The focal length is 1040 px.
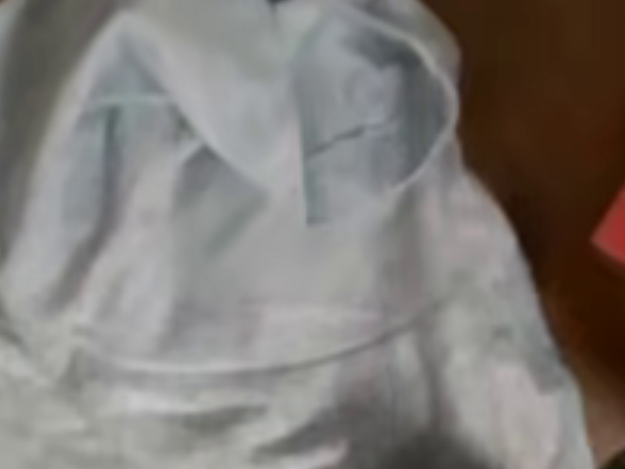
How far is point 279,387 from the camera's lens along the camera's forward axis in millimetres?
313

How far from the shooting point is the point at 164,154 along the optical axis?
0.972 feet

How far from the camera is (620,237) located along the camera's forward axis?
27.7cm

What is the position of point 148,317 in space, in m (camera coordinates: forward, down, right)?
(0.303, 0.025, -0.049)

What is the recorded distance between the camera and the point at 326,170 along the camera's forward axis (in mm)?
308

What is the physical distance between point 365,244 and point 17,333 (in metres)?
0.11

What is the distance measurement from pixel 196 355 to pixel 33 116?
0.09 metres

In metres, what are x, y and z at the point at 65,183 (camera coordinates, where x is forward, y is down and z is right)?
(0.292, -0.015, -0.071)

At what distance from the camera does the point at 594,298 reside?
327mm

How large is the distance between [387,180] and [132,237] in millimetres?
76

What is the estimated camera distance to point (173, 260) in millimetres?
303

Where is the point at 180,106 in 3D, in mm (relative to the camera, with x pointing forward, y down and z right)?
(291, -36, -38)

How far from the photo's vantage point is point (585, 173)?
33.2 cm

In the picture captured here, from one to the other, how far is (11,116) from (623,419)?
0.676 ft

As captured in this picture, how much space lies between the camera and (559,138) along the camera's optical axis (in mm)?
332

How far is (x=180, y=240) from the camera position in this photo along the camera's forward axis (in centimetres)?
30.3

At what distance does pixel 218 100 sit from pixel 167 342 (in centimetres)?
7.4

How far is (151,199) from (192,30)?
49 millimetres
